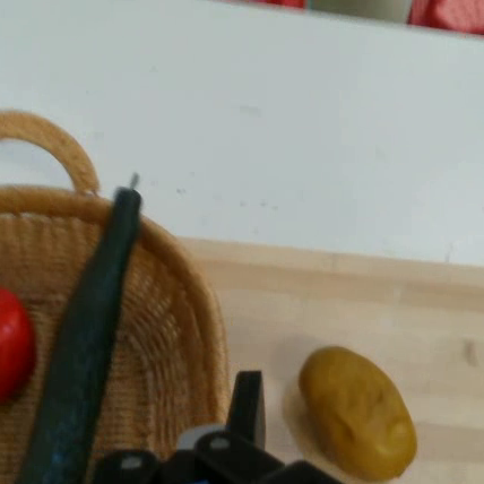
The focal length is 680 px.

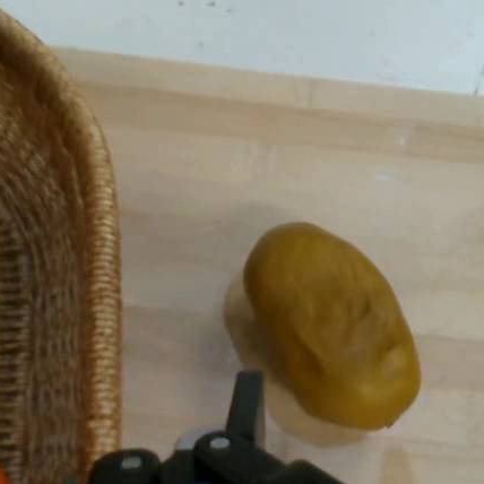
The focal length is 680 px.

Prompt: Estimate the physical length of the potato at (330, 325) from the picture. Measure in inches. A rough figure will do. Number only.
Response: 4

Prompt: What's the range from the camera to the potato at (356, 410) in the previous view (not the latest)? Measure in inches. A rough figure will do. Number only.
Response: 16

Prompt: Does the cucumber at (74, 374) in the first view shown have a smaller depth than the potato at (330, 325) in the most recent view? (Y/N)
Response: N.

